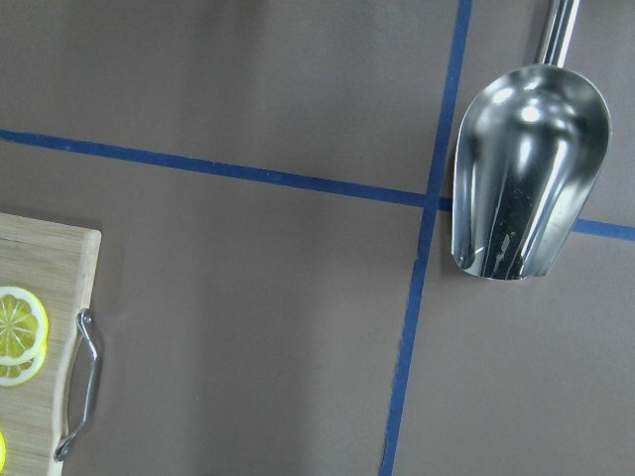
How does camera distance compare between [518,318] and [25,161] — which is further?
[25,161]

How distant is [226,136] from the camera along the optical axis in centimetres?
35.5

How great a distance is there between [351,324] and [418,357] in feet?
0.181

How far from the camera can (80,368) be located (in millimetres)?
359

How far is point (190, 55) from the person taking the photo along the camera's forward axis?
35.7 cm

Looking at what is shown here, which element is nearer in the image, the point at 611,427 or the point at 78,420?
the point at 611,427

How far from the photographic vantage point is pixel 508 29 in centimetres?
34.1

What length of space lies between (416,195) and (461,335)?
0.110 m

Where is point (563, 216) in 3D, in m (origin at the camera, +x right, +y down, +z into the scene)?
(0.167, -0.014, 0.313)

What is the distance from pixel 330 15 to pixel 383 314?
23.2 cm

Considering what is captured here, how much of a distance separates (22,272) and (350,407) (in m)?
0.270

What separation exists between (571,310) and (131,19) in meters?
0.403

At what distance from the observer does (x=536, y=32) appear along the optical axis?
34.0 centimetres

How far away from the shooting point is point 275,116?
13.88 inches

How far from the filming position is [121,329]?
0.359 m

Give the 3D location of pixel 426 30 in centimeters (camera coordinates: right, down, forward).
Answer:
(8.1, -15.5, 34.5)

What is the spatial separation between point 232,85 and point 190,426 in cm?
26.7

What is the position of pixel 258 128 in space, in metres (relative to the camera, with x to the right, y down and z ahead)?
(-0.046, -0.083, 0.353)

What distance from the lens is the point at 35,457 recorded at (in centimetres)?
34.7

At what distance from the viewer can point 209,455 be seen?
35.5cm
